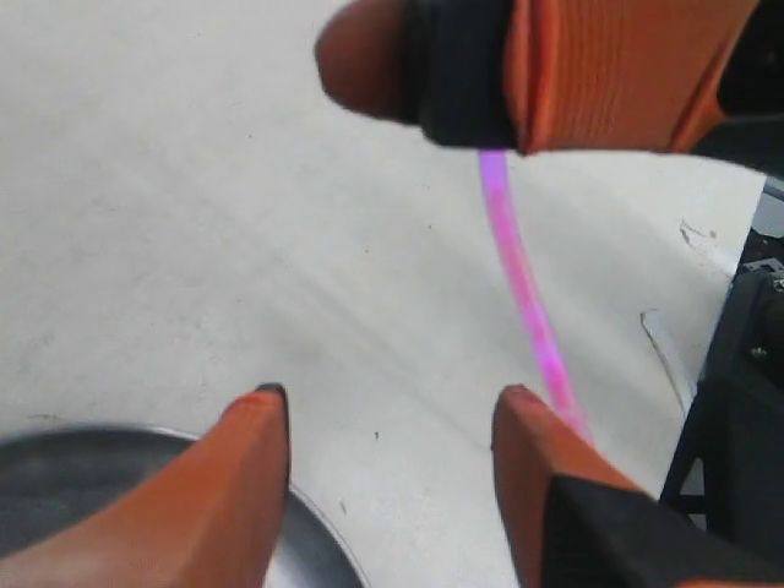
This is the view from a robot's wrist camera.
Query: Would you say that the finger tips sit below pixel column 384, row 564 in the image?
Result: No.
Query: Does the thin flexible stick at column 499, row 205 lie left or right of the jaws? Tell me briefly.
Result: Right, I think.
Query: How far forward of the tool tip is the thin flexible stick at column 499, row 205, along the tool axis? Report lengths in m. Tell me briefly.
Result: About 0.286 m.
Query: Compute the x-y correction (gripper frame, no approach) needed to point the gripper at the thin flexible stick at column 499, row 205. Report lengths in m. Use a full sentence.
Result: It's 0.070 m to the right and 0.030 m down in the gripper's frame.
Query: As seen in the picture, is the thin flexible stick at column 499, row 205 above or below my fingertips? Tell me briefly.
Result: The thin flexible stick at column 499, row 205 appears above the fingertips in the picture.
